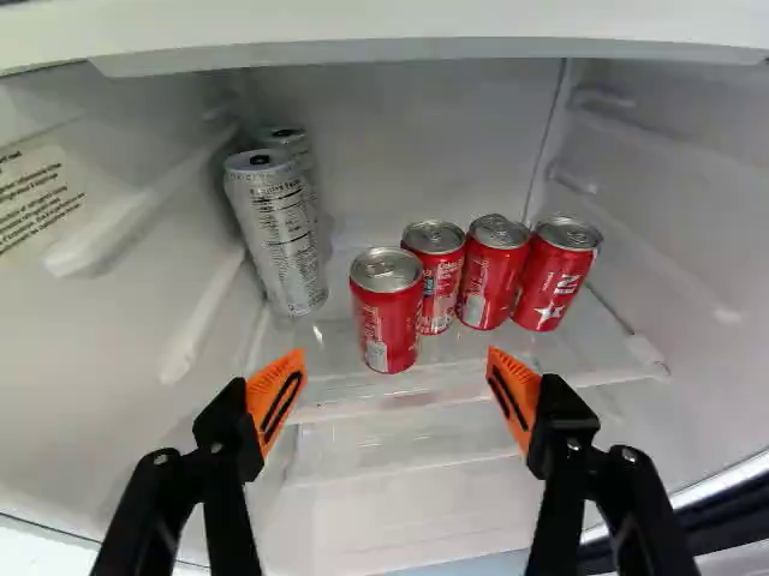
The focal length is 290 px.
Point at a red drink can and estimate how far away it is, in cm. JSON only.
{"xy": [386, 275], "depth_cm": 20.8}
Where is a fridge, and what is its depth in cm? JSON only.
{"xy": [135, 306], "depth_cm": 15.4}
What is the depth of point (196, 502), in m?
0.110
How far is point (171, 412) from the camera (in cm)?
17.5
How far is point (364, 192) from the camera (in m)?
0.388
